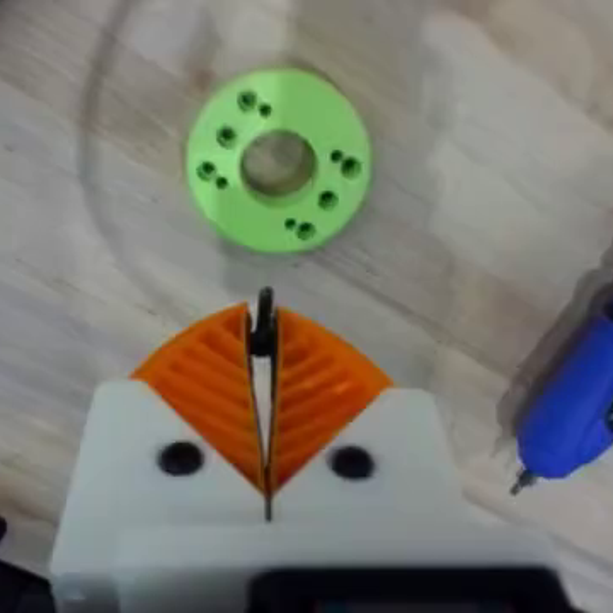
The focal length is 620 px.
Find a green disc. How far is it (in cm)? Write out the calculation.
Location: (274, 101)
Endpoints: (214, 95), (344, 225)
Size in pixels = sqrt((344 - 214)**2 + (225 - 95)**2) = 184 px
True size ~ 8.9 cm
Distance = focal length * true size / size in pixels = 620 * 8.9 / 184 = 30.0 cm
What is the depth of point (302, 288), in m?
0.352
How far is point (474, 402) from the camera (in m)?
0.387
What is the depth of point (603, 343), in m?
0.332
